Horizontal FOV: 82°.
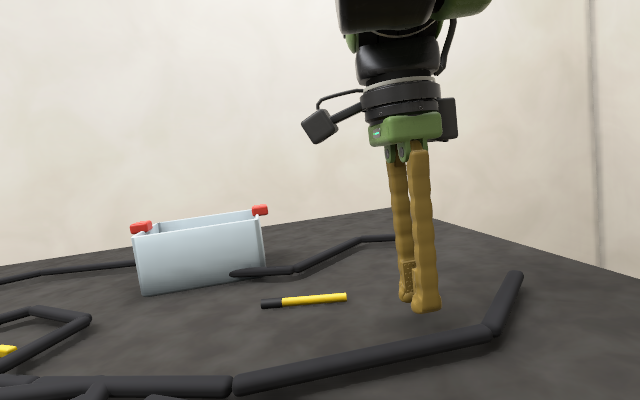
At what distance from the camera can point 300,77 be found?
160.5 centimetres

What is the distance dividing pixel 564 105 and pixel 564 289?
1.811 metres

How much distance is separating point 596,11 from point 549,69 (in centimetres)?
33.9

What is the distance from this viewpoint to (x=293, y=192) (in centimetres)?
164.4

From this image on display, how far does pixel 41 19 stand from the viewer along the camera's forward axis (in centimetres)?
142.5

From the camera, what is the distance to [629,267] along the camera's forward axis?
5.862ft

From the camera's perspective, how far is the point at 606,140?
1.811 m

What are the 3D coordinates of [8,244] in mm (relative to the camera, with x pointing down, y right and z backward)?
(177, -1236, -1475)

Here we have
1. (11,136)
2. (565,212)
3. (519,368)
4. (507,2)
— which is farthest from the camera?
(565,212)

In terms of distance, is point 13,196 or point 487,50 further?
point 487,50

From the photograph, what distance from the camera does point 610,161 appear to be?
180.6 centimetres

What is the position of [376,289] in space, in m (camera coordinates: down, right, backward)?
(0.109, 0.069, -0.452)

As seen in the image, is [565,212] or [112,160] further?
[565,212]

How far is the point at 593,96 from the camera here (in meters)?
1.846

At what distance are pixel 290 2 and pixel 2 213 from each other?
143.6cm

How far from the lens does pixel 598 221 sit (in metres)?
1.918

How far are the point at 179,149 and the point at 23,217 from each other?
2.160 feet

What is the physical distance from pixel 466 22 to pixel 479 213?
89.1 cm

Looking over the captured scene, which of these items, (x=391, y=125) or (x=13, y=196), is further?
(x=13, y=196)

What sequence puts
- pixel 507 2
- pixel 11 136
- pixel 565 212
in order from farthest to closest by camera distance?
pixel 565 212 → pixel 507 2 → pixel 11 136

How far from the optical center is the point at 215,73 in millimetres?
1546

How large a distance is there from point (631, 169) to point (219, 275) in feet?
6.496

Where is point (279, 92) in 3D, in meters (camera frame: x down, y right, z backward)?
(-0.461, -0.174, -1.596)
